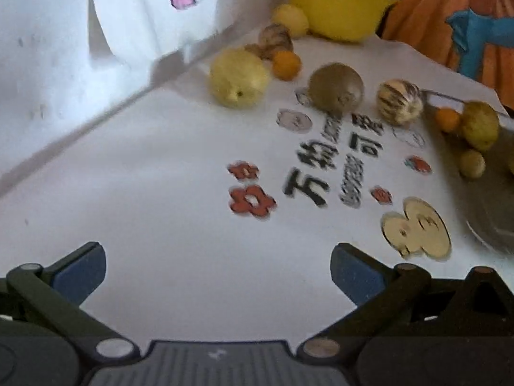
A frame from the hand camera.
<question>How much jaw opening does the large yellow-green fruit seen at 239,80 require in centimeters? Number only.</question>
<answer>5</answer>
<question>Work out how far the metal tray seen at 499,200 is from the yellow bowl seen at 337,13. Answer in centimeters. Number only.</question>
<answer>38</answer>
